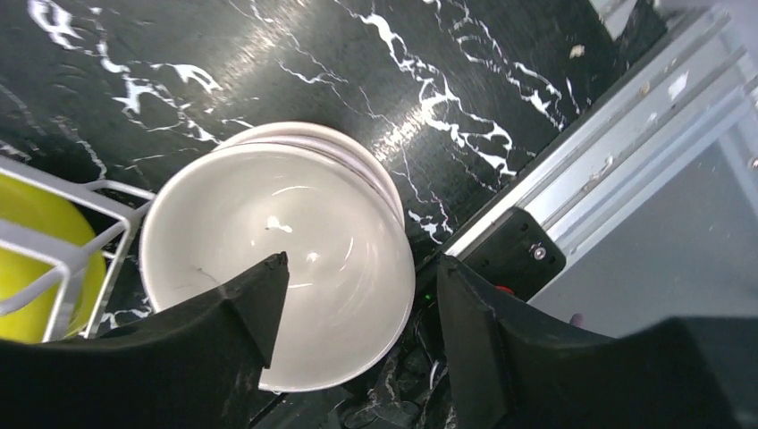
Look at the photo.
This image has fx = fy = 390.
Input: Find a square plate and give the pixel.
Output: not in frame
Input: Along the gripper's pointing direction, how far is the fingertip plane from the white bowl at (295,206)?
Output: 5.8 cm
